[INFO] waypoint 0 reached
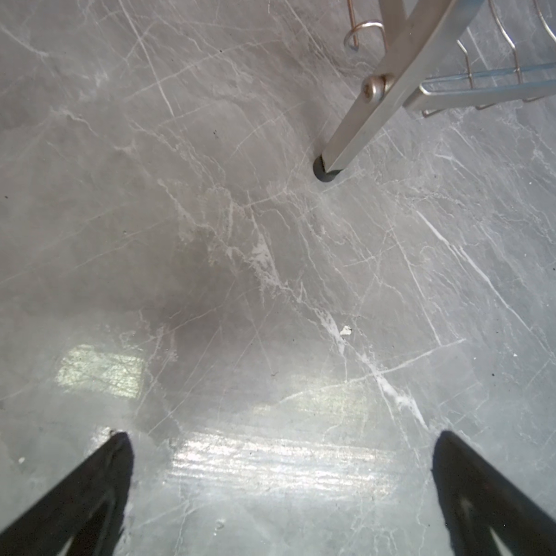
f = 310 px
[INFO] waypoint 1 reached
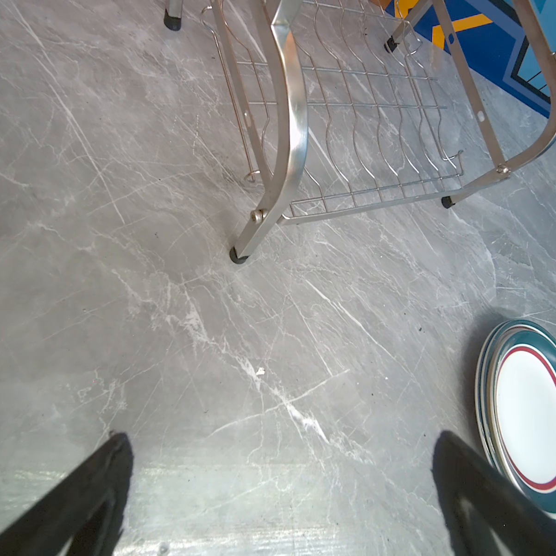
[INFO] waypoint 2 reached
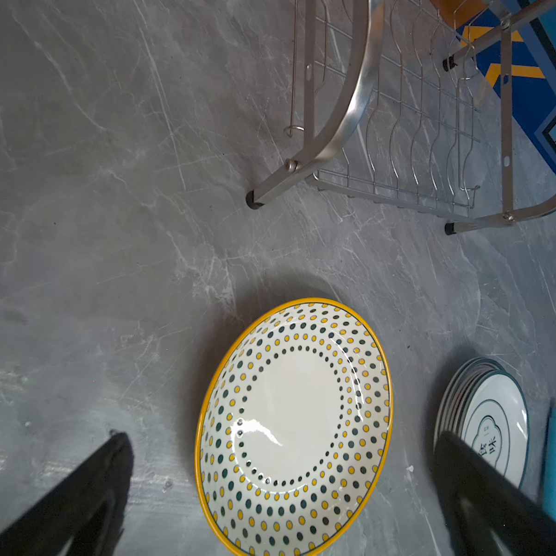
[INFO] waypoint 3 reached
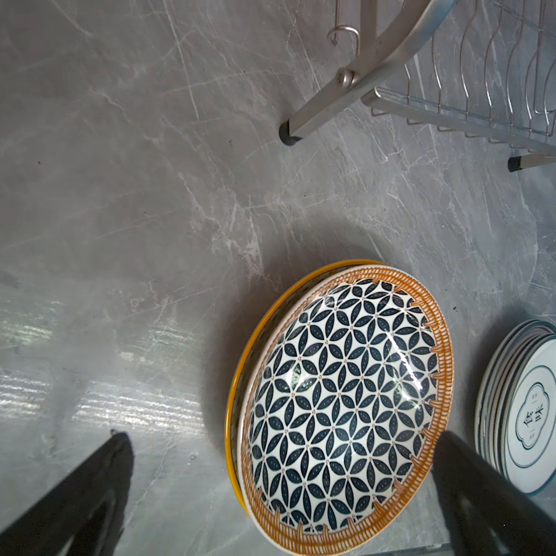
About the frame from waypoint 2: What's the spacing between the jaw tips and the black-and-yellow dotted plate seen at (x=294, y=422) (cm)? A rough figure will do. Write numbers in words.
Twenty-two centimetres.

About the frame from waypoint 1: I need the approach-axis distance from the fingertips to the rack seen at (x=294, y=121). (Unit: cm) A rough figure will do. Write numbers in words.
Eleven centimetres.

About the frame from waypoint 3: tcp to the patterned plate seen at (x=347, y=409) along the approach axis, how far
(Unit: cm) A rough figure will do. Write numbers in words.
Thirteen centimetres.

